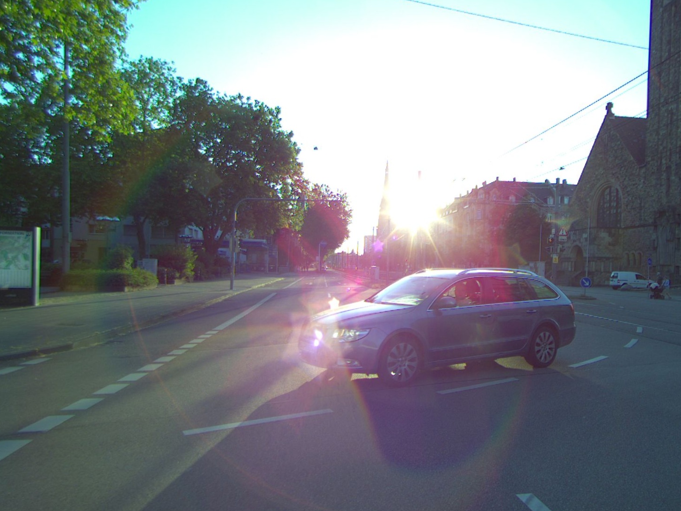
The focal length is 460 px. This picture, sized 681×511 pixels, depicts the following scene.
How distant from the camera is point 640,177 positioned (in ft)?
163

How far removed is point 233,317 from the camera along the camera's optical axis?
13666 millimetres

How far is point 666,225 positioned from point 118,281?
49.4 meters

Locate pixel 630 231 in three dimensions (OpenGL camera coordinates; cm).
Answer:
(3332, 267, -5097)

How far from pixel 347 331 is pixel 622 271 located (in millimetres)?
48370

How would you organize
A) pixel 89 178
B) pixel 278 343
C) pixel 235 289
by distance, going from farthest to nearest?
pixel 89 178 > pixel 235 289 > pixel 278 343

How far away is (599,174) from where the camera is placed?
57169 mm

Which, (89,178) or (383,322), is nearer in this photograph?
(383,322)

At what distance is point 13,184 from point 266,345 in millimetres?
52598

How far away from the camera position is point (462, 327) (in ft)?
20.8

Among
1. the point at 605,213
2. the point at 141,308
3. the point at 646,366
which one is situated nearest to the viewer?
the point at 646,366

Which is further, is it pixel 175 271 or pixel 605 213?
pixel 605 213

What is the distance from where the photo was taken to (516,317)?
6805 millimetres

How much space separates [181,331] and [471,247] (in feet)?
224

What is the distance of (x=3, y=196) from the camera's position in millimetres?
47183

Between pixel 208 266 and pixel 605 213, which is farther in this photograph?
pixel 605 213

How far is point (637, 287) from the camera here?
139 feet

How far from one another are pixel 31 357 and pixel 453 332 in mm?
6923

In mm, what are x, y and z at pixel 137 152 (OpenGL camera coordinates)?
(-22060, 10785, -51984)

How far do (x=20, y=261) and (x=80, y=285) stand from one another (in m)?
8.41

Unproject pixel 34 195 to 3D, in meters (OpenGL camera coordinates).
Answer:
(-30.85, 5.76, -48.66)

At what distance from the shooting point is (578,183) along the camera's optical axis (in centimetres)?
6211

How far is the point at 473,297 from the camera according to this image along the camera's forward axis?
6.24 meters
